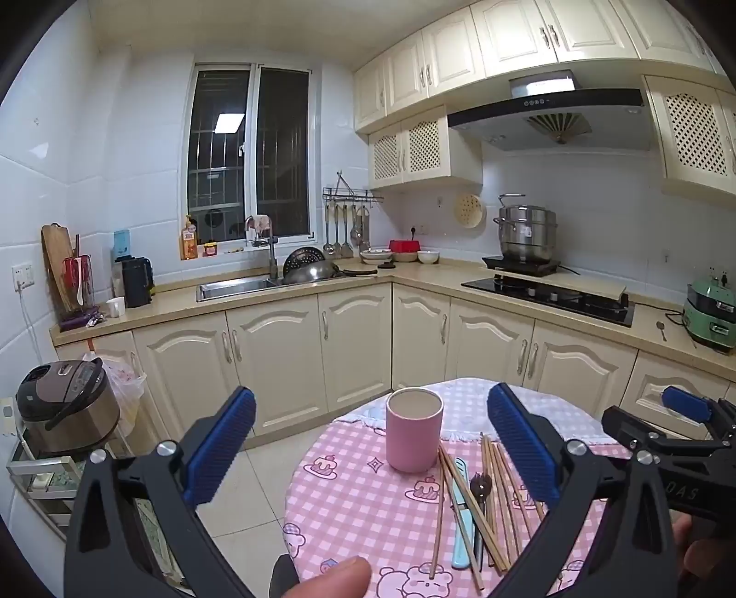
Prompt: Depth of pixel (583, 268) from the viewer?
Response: Approximately 113.7 centimeters.

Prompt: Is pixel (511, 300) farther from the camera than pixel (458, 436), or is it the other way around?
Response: It's pixel (511, 300).

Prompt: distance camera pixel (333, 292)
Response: 134.5 centimeters from the camera.

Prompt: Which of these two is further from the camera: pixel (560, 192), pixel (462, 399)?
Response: Pixel (560, 192) is the farther one.

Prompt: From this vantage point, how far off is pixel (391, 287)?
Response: Depth: 153.4 centimeters.

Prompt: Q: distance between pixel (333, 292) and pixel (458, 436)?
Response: Just about 100.7 centimeters.

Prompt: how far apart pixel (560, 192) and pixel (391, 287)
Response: Looks like 107.6 centimeters.

